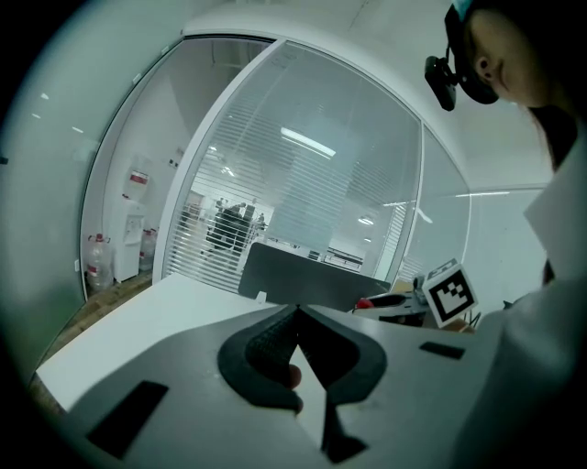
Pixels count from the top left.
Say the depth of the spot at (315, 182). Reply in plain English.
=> The spot at (315, 182) lies at roughly 63.3 cm from the camera.
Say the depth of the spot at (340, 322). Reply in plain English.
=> The spot at (340, 322) lies at roughly 7.2 cm from the camera.
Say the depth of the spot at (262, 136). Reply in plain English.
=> The spot at (262, 136) lies at roughly 55.3 cm from the camera.
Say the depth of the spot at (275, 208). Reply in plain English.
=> The spot at (275, 208) lies at roughly 60.8 cm from the camera.
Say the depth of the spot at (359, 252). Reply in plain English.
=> The spot at (359, 252) lies at roughly 71.9 cm from the camera.
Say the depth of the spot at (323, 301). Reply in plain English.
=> The spot at (323, 301) lies at roughly 62.1 cm from the camera.
